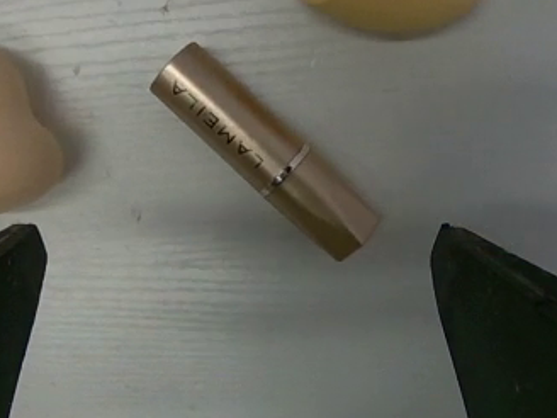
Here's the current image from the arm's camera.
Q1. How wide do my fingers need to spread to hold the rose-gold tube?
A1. 0.020 m

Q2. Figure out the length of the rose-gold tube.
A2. 0.079 m

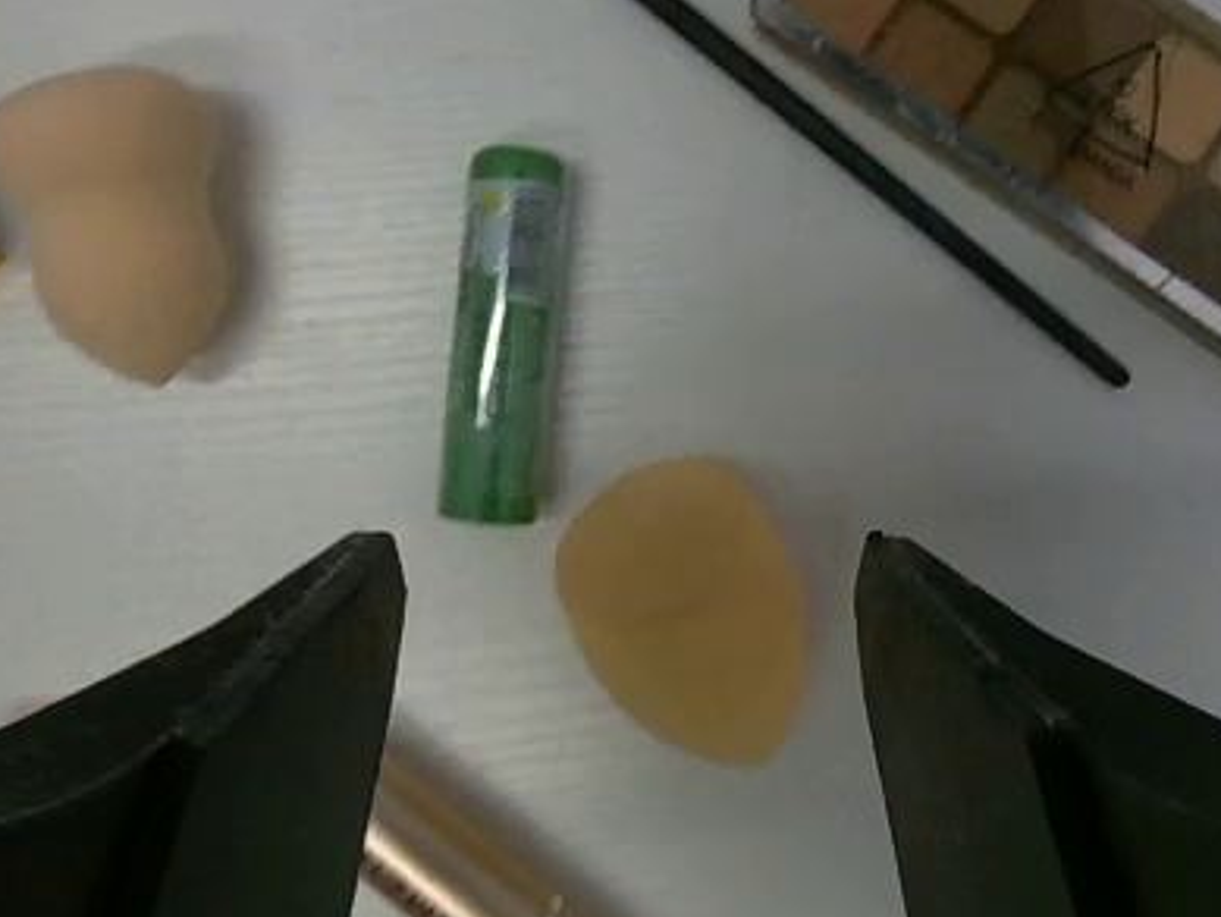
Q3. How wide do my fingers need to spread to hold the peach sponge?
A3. 0.039 m

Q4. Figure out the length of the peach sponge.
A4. 0.057 m

